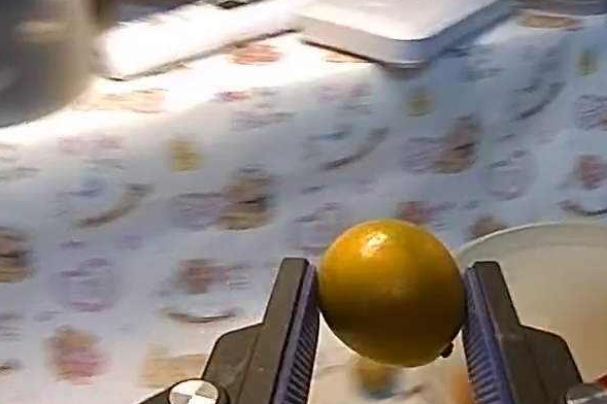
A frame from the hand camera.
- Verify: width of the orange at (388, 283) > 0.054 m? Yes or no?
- No
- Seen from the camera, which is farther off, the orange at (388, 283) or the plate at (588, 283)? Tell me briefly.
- The plate.
